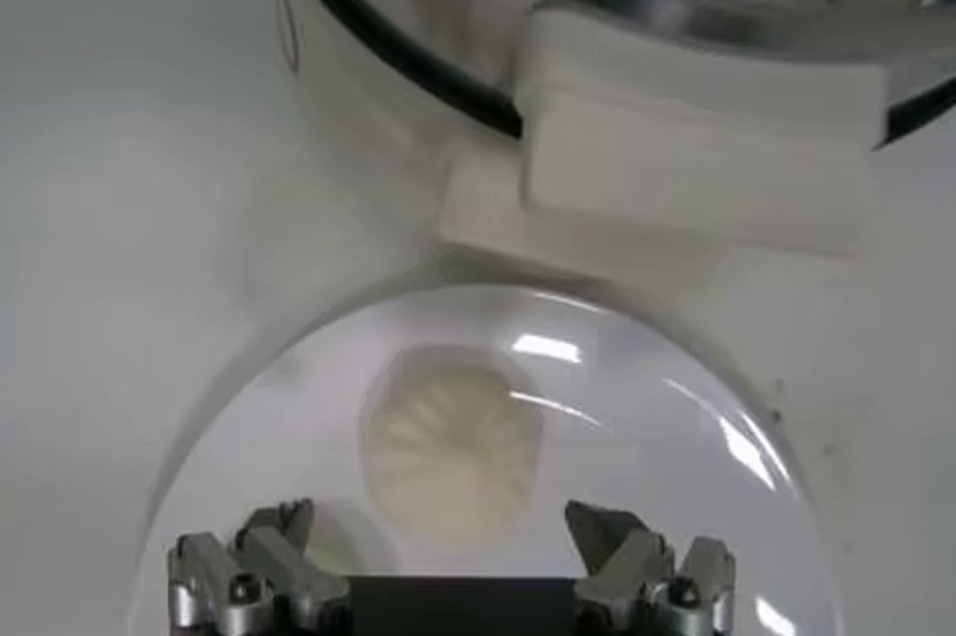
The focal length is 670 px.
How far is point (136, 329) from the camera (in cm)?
32.8
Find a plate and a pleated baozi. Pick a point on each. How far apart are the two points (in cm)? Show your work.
Plate: at (675, 489), depth ≈ 32.2 cm
Pleated baozi: at (454, 448), depth ≈ 32.2 cm
Difference across the image ≈ 10.8 cm
Depth difference = 32.2 - 32.2 = 0.0 cm
Straight-line distance = √(difference across the image² + depth difference²) = √(10.8² + 0.0²) = 10.8 cm
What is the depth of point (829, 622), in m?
0.309
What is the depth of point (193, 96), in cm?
35.1
